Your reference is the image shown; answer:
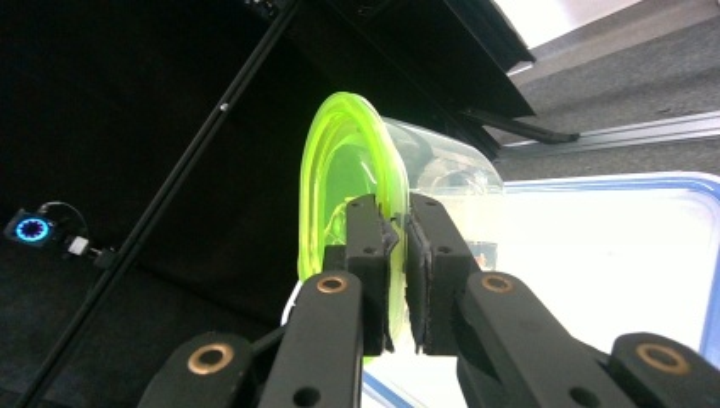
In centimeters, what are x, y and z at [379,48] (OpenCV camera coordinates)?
(6.5, -50.1, 119.0)

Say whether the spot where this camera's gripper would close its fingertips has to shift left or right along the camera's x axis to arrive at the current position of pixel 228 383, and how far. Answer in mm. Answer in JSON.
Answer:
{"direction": "left", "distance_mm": 29}

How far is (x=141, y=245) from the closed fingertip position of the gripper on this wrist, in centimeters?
107.8

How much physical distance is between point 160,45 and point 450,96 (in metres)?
0.95

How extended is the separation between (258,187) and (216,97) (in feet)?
1.01

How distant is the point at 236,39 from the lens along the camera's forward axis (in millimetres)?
1139

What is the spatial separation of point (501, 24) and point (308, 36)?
36.73 inches

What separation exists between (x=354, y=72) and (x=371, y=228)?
1.23m

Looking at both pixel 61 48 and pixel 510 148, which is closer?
pixel 61 48

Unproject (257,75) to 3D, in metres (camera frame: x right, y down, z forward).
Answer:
(-0.333, -0.417, 1.201)

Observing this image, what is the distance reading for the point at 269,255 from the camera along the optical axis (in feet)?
4.13

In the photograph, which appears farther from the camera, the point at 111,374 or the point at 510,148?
the point at 510,148

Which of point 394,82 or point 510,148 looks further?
point 510,148

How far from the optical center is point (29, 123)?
2.914 ft

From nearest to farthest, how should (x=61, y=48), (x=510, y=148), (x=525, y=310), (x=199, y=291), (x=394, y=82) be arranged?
1. (x=525, y=310)
2. (x=61, y=48)
3. (x=199, y=291)
4. (x=394, y=82)
5. (x=510, y=148)

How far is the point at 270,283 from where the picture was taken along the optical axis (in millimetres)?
1264

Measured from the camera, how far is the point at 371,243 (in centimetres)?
8.9

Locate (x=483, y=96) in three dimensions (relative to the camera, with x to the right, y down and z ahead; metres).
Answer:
(0.429, -0.373, 1.278)

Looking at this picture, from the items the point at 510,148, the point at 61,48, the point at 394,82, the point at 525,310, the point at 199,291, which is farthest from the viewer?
the point at 510,148

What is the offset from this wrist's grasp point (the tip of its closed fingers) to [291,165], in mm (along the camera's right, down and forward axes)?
(-244, -137, 1165)

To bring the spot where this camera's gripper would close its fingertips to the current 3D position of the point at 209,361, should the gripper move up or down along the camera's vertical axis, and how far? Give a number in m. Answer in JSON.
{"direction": "down", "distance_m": 0.020}

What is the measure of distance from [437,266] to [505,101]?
1.32 m

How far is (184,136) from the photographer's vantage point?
42.58 inches

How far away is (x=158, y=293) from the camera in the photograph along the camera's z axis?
1.08 m

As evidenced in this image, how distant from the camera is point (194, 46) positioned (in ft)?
3.54

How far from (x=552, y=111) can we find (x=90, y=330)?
68.85 inches

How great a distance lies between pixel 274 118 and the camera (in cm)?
123.7
